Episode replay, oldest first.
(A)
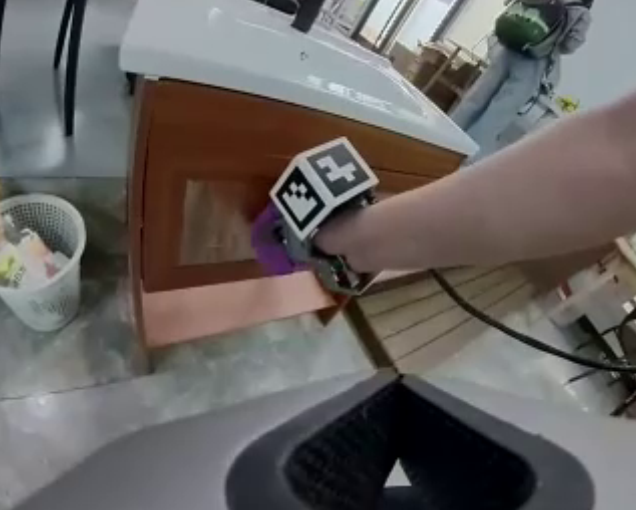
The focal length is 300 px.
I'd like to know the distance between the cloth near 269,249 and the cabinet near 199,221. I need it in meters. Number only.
0.113
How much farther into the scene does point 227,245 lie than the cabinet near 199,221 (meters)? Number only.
0.070
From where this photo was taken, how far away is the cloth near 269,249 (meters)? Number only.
0.435
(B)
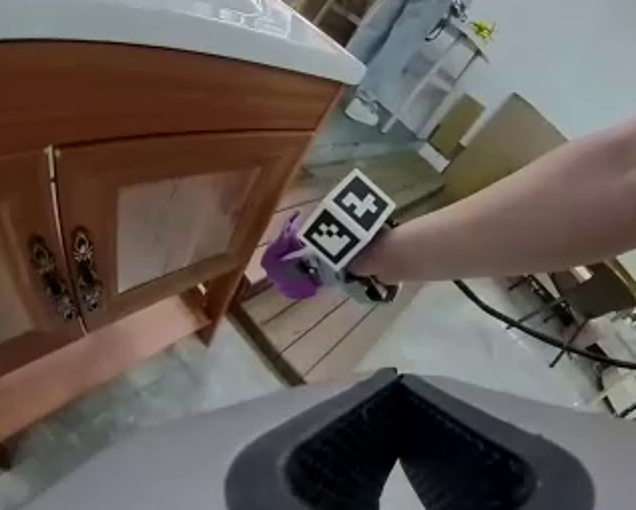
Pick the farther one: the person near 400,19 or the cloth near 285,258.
person
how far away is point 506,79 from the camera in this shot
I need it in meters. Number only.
1.695
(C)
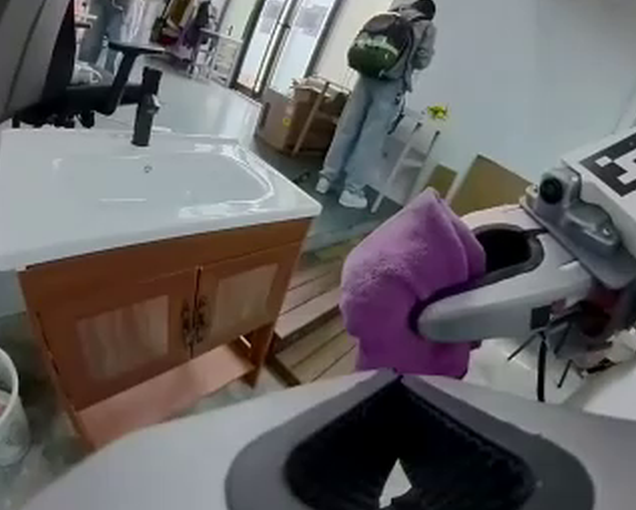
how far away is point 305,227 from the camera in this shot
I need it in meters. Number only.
0.785
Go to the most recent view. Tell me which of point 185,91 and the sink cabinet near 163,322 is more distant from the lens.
point 185,91
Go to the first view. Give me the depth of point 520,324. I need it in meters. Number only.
1.604
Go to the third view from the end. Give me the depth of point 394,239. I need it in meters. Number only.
0.266
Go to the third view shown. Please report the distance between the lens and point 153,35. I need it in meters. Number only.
4.705
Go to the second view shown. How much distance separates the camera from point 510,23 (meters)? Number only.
1.520
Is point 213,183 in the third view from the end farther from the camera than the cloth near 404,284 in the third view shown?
yes
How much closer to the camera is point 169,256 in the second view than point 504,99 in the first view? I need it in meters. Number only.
1.042
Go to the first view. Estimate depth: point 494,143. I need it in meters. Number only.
1.700
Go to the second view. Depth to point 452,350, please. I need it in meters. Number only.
1.278
